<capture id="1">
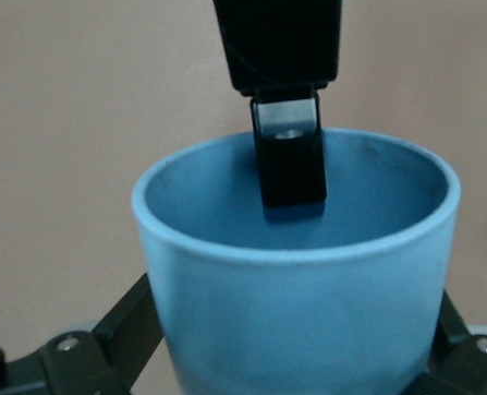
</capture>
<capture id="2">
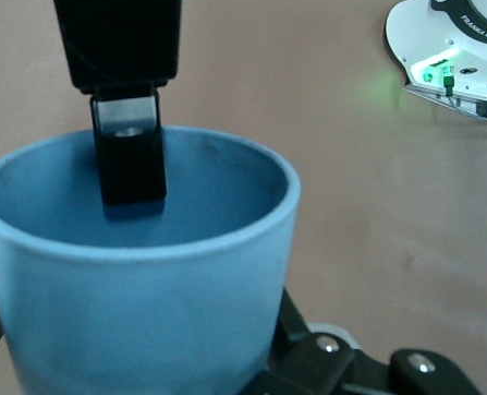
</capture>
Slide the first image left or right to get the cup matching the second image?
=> Left
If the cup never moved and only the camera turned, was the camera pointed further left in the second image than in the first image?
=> No
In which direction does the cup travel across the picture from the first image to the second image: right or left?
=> Left
